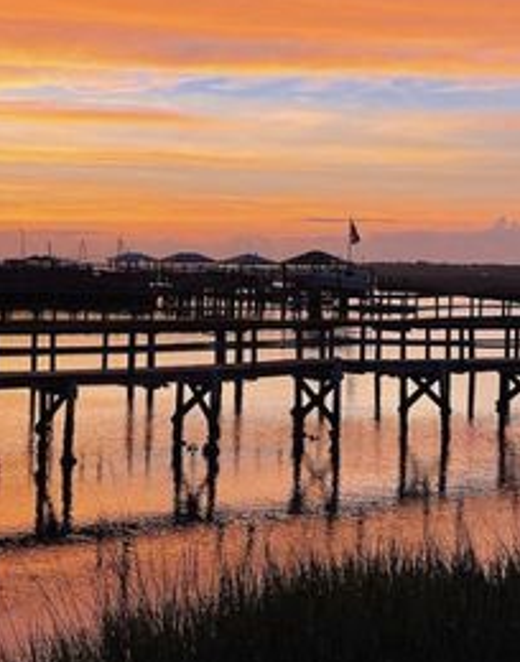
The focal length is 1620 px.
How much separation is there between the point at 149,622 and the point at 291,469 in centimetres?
2150

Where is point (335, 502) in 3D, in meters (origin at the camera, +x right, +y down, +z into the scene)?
(1.32, 3.02, 28.59)

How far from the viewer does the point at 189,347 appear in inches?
1404

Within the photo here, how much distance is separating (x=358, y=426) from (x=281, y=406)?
6.46 meters

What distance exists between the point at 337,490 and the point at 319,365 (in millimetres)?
6143

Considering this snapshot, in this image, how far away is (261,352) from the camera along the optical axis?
58495 millimetres

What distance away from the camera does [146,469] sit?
105 feet

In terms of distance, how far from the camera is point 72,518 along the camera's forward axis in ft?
84.7

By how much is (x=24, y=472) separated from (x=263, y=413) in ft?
48.7

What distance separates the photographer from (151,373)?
31904 mm

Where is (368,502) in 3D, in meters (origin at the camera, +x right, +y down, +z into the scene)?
(1.90, 3.02, 28.66)

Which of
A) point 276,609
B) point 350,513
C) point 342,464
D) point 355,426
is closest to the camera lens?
point 276,609

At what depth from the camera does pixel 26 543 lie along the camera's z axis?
75.8ft

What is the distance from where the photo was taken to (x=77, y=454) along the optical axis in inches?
1344

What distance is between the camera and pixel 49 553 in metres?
22.3

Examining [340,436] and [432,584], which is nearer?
[432,584]

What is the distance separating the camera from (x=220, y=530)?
2385 centimetres

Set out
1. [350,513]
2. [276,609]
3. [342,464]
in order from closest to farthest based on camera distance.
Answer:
[276,609] < [350,513] < [342,464]

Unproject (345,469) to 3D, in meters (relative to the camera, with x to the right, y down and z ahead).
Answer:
(1.74, 2.83, 33.17)

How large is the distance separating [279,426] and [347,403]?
7.63m

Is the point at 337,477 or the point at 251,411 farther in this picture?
the point at 251,411

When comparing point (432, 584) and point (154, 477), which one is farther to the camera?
point (154, 477)

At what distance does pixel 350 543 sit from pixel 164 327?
11.9 metres
